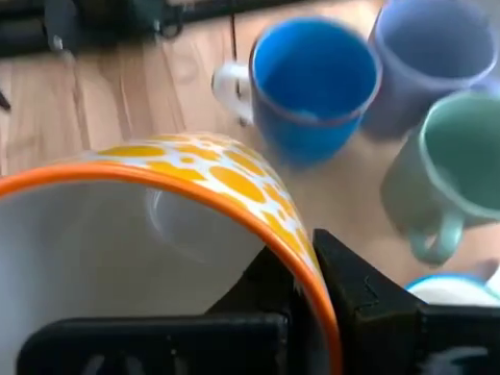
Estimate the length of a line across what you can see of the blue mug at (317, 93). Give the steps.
Actual size ≈ 8.9 cm
Opposite edges: (257, 39), (355, 127)
Apparent size = √((355 - 257)² + (127 - 39)²) = 132 px
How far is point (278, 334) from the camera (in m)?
0.035
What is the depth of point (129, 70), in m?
0.392
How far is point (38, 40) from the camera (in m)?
0.385
